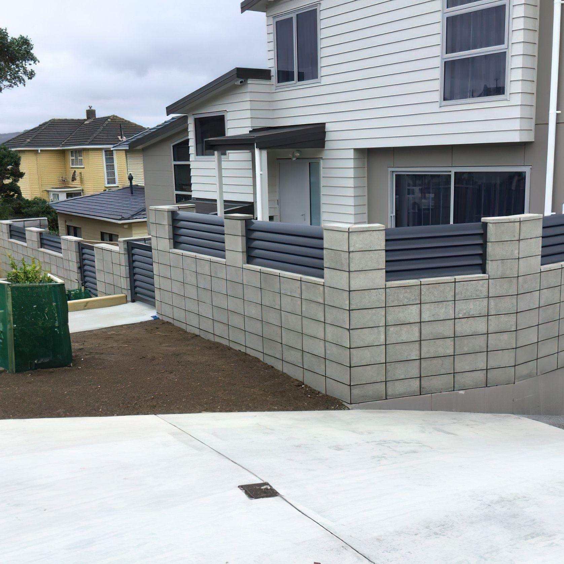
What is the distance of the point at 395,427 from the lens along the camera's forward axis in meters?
6.52

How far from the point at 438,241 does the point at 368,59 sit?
18.2ft

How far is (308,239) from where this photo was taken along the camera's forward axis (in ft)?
24.6

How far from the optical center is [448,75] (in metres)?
10.2

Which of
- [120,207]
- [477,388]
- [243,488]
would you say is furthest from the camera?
[120,207]

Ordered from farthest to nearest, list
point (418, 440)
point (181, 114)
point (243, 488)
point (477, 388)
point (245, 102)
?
point (181, 114) → point (245, 102) → point (477, 388) → point (418, 440) → point (243, 488)

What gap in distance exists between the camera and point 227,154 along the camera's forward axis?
46.9ft

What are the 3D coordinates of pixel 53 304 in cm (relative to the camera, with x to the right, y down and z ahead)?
(-295, 29, 796)

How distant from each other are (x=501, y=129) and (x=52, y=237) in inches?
493

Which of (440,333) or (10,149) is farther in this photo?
(10,149)

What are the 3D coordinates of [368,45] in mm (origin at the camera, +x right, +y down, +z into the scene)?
(1600, -4372, 11391)

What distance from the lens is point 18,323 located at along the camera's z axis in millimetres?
7738

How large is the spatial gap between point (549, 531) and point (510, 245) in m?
3.96

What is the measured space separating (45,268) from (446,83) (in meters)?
12.3

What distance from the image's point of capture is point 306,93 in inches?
505

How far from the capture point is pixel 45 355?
7.97m

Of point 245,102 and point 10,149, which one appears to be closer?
point 245,102

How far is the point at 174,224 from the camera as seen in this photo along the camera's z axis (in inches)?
415

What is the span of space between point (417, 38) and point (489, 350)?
5845 millimetres

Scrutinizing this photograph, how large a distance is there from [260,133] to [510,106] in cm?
512

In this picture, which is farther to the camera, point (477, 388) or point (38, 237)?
point (38, 237)

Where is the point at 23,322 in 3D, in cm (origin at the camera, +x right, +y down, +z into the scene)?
(-326, 51, 778)

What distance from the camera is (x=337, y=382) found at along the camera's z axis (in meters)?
7.21
